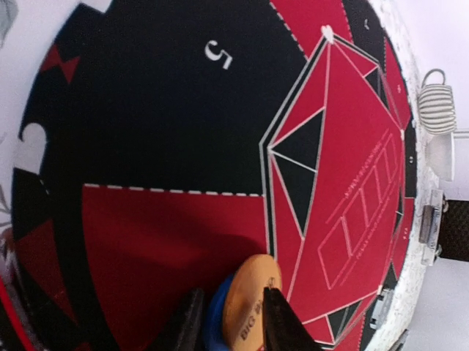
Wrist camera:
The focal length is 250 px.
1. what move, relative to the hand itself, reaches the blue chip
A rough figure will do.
8 millimeters to the left / 8 millimeters down / 13 millimeters back
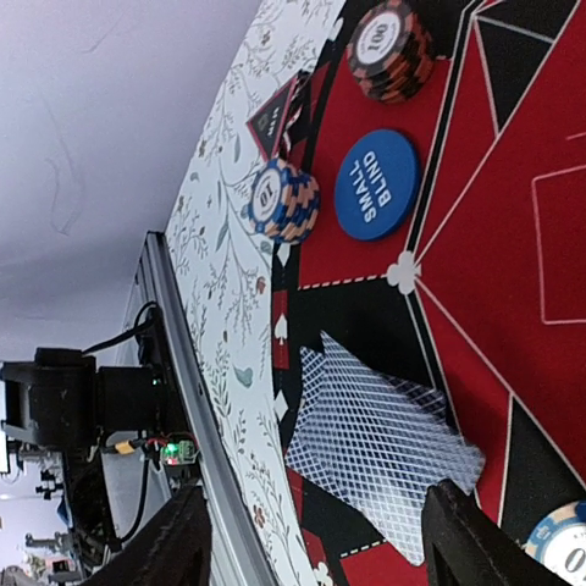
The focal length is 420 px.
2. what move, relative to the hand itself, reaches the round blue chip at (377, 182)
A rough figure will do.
27 millimeters to the right / 57 millimeters up / 108 millimeters forward
